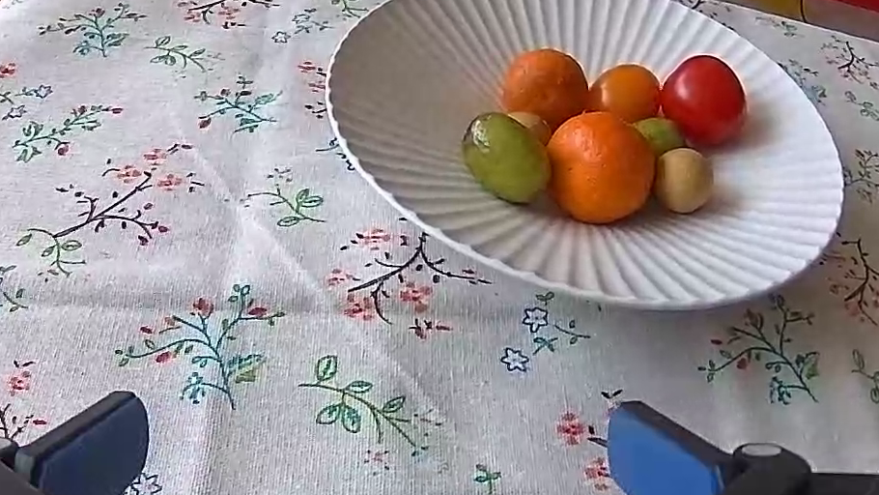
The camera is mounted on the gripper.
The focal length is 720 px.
### How wide do my fingers need to spread to hold the green fruit near column 505, row 158?
approximately 34 millimeters

### which is deeper the orange near column 602, row 162 or the white ribbed plate
the white ribbed plate

### i need the depth for the tomato near column 703, row 97
approximately 274 millimeters

